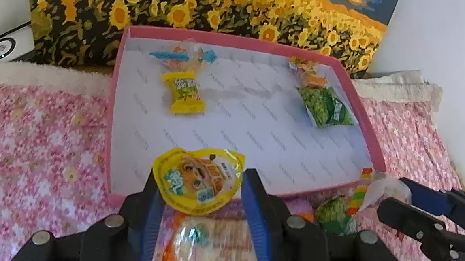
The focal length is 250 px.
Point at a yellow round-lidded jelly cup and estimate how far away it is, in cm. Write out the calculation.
Pixel: (198, 180)
Edge pixels: (155, 181), (241, 182)
Apparent size = √((241 - 155)² + (182 - 181)²) = 86 px
Actual size ≈ 4.0 cm
Distance from the camera = focal length × actual size / apparent size = 250 × 4.0 / 86 = 11.6 cm
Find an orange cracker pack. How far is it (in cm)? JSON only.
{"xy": [212, 243], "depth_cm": 15.1}
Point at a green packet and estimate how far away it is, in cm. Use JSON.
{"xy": [328, 109], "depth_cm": 24.7}
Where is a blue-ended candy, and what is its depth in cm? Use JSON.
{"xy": [182, 56], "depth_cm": 23.2}
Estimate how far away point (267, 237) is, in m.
0.073
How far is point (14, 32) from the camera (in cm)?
24.6
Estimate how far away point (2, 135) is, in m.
0.166
